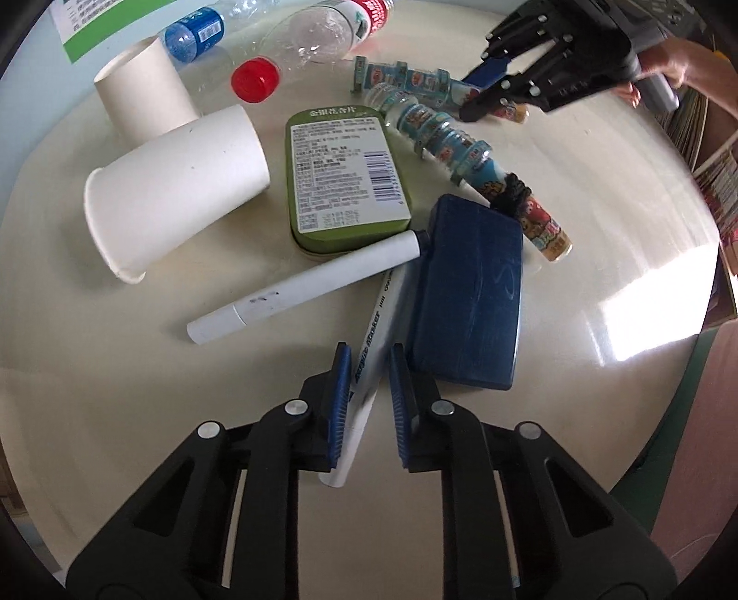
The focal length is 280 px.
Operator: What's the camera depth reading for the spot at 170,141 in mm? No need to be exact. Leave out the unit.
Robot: 104
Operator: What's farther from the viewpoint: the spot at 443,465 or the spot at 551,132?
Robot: spot at 551,132
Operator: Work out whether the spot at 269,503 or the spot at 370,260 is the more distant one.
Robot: spot at 370,260
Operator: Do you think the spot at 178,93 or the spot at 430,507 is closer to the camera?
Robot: spot at 430,507
